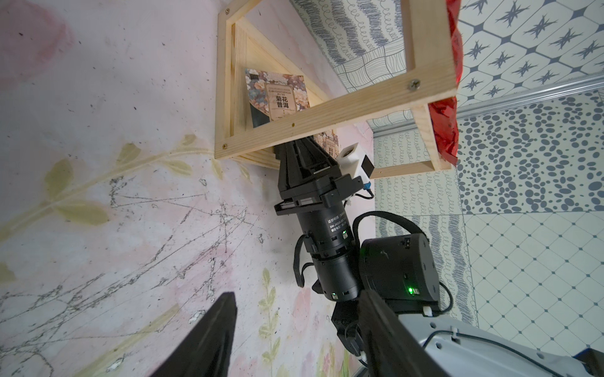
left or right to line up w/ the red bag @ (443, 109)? right
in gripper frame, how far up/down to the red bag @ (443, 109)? 2.1 inches up
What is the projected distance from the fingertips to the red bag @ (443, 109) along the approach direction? around 6.9 inches
